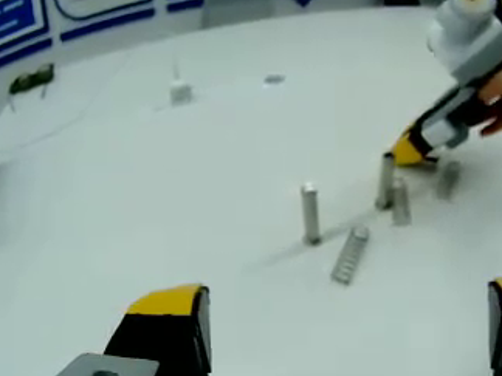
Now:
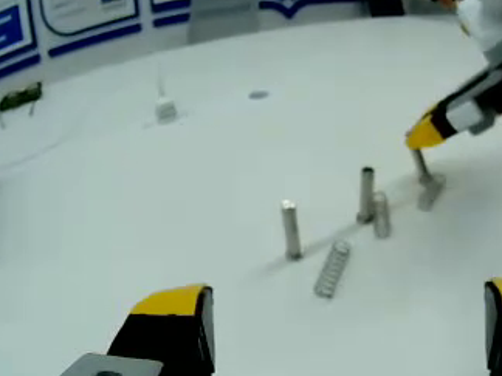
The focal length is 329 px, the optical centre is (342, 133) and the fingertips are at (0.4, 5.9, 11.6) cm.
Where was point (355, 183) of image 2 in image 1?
[376, 168]
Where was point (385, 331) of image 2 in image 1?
[401, 320]
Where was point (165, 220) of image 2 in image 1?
[177, 205]
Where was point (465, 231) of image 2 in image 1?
[482, 222]
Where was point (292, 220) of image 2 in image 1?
[312, 203]
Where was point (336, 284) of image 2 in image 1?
[353, 270]
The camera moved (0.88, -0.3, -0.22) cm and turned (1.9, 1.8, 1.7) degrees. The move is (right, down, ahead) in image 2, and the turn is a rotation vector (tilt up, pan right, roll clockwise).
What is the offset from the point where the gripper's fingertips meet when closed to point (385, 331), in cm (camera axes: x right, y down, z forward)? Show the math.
In image 1: (401, 320)
Lens distortion: too large to triangulate
Estimated depth ≈ 20.2 cm
Right of the camera ≈ 3.0 cm
Down from the camera ≈ 14.1 cm
Offset = (right, down, depth) − fingertips = (3.0, 14.1, 20.2) − (0.4, 5.9, 11.6) = (2.6, 8.2, 8.6) cm
Between the fingers? no
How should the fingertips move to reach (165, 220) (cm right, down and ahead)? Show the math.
In image 1: (177, 205)
Lens distortion: too large to triangulate
Estimated depth ≈ 29.6 cm
Right of the camera ≈ -18.3 cm
Down from the camera ≈ 9.0 cm
Offset = (right, down, depth) − fingertips = (-18.3, 9.0, 29.6) − (0.4, 5.9, 11.6) = (-18.7, 3.1, 18.0) cm
Between the fingers? no
